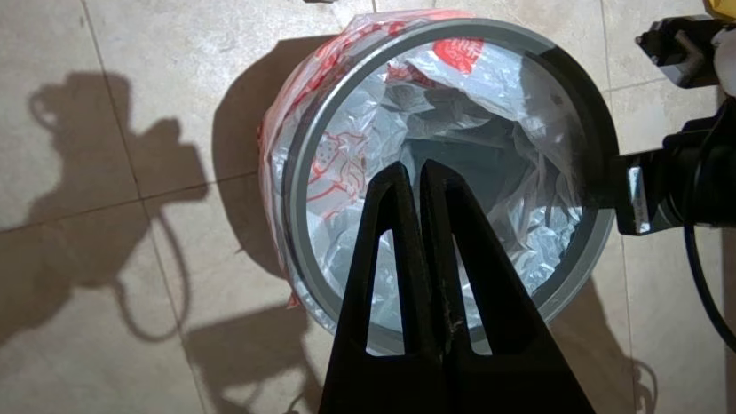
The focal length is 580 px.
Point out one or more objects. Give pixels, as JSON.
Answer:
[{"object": "ring", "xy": [593, 145]}]

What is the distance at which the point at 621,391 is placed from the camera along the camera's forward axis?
2.984 ft

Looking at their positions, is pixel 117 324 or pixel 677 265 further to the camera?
pixel 677 265

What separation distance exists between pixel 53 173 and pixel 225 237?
0.198m

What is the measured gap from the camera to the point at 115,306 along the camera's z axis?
0.673 metres

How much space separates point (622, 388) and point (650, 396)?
0.192 feet

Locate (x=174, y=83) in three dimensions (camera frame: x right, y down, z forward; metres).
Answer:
(-0.217, -0.138, 0.641)

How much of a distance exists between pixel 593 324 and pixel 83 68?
2.503 feet

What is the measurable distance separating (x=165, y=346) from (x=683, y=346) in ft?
2.565

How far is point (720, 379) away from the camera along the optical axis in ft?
3.139

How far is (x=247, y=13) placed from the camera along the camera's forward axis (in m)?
0.644

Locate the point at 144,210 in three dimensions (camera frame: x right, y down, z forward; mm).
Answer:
(-258, 4, 660)

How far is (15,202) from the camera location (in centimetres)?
62.6

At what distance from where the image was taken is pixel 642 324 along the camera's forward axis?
890 mm

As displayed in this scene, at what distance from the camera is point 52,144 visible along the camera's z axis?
624 mm

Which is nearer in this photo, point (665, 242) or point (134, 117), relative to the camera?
point (134, 117)

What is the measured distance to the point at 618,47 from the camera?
2.431ft
